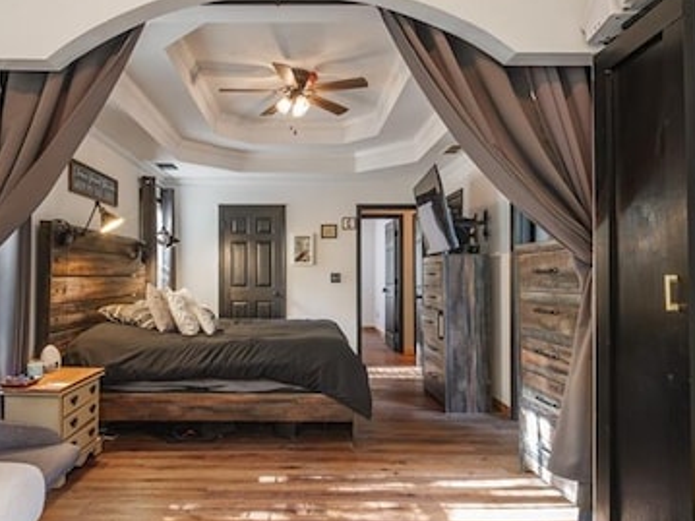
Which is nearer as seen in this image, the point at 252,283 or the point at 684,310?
the point at 684,310

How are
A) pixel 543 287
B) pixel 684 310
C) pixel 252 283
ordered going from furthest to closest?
pixel 252 283 > pixel 543 287 > pixel 684 310

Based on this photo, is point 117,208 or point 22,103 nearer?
point 22,103

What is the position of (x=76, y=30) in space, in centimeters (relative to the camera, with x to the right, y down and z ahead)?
(-104, -88, 184)

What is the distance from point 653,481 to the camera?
5.62ft

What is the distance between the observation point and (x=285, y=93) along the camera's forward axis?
3.94 m

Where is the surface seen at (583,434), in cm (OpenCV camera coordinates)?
(91, 69, 214)

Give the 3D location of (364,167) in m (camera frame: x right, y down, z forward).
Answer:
(0.16, -1.07, 5.95)

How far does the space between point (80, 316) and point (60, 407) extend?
4.22 feet

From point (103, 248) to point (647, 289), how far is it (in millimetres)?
3787

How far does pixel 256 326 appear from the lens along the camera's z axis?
4.49 metres

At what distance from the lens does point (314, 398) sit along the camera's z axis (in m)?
3.54

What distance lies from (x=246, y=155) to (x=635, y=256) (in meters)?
4.70

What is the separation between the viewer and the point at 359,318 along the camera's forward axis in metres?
6.60

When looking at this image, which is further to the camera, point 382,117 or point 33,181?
point 382,117

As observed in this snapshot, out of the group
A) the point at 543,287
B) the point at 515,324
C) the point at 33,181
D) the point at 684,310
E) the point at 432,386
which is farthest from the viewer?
the point at 432,386

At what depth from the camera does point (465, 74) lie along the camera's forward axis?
2191mm

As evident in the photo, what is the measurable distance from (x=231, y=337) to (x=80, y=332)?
1154 mm

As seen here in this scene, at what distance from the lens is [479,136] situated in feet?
6.96

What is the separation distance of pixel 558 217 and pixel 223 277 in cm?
508

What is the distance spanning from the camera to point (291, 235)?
664 centimetres

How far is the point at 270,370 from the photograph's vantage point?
3.54 metres

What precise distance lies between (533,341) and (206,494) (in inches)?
85.3
